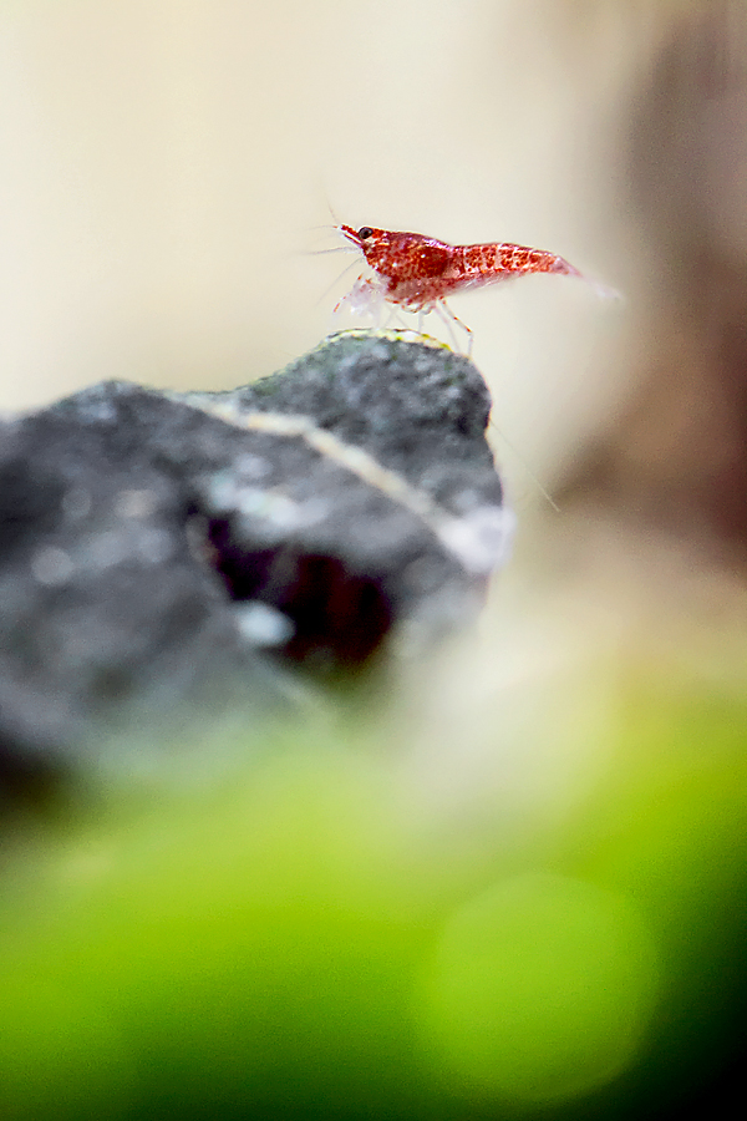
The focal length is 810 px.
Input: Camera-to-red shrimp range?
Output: roughly 7 centimetres
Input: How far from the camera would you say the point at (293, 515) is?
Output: roughly 5 centimetres
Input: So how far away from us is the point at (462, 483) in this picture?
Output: roughly 5 centimetres
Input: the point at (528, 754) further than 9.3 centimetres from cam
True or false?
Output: false
